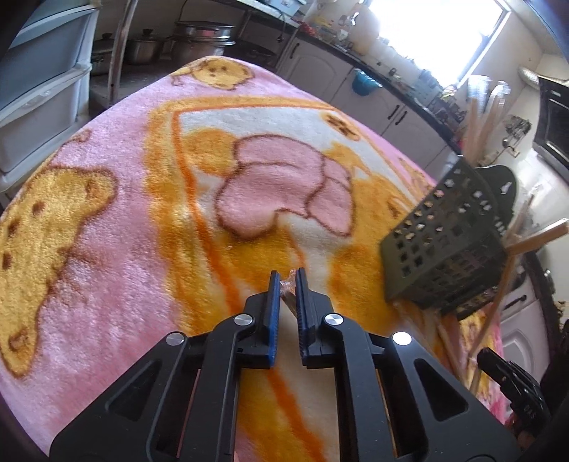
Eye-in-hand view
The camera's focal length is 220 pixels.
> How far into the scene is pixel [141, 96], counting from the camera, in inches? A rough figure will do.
7
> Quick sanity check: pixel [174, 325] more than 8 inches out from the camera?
No.
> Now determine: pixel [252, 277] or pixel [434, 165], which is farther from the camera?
pixel [434, 165]
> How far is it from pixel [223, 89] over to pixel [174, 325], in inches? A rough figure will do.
12
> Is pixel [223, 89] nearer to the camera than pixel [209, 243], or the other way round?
pixel [209, 243]
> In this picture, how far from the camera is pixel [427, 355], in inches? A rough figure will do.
2
